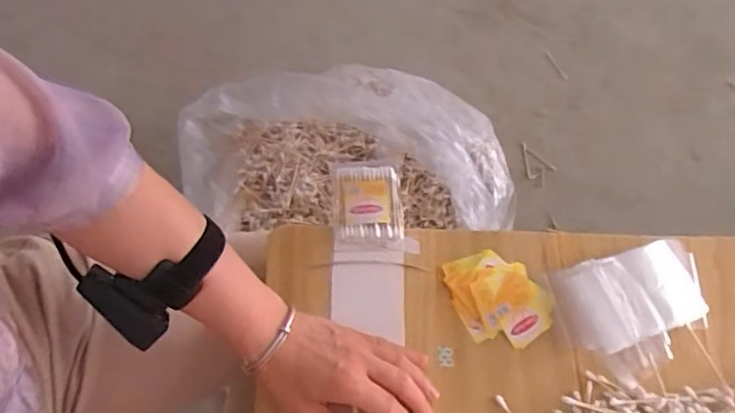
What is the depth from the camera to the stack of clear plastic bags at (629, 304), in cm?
49.3
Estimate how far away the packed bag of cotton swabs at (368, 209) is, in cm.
53.2
